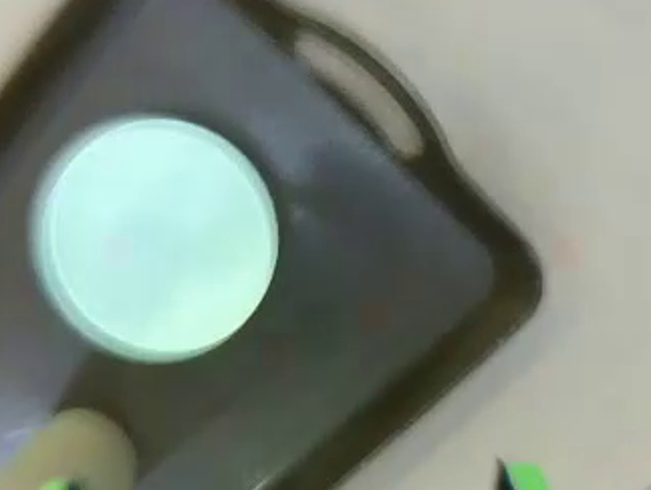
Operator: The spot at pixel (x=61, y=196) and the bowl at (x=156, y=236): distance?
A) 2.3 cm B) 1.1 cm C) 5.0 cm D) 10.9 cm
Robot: C
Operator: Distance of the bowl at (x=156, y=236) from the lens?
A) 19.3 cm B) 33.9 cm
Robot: B
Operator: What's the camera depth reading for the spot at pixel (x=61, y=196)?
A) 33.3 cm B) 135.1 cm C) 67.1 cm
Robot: A
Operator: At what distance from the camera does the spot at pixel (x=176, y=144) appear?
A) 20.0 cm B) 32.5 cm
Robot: B
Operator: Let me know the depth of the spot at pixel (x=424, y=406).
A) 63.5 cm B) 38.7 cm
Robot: B
